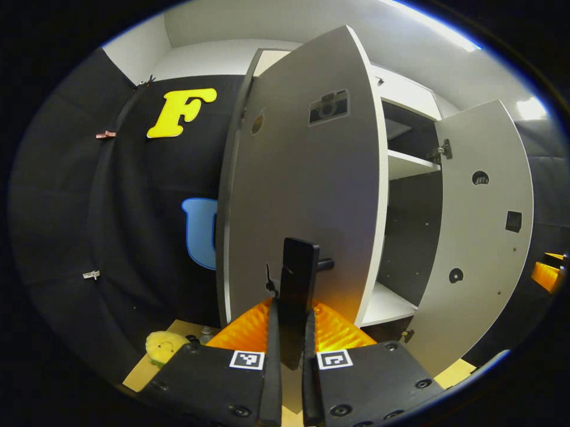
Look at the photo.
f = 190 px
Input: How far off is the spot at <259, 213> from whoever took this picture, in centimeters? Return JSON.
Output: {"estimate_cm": 23.0}
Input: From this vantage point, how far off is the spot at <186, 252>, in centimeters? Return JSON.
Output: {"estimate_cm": 66.8}
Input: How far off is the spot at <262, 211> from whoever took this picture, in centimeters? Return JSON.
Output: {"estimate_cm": 22.6}
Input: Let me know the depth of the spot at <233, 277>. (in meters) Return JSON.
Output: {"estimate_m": 0.295}
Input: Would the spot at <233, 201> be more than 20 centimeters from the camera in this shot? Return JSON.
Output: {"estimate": true}
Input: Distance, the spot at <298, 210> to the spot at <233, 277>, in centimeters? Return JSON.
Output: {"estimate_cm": 20.5}
